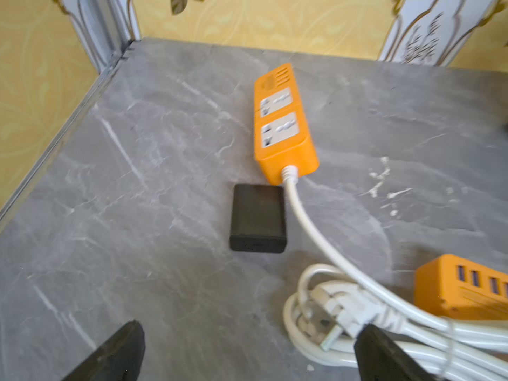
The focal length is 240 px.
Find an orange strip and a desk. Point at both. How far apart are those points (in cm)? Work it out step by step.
Orange strip: at (288, 159), depth ≈ 20.4 cm
Desk: at (126, 218), depth ≈ 22.2 cm
Offset in the image plane ≈ 15.8 cm
Depth offset = 22.2 - 20.4 = 1.8 cm
Straight-line distance = √(offset in the image plane² + depth offset²) = √(15.8² + 1.8²) = 15.9 cm
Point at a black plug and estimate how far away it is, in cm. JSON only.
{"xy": [257, 218], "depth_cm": 19.4}
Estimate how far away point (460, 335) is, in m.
0.141
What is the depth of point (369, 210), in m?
0.234
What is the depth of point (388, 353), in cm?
7.6
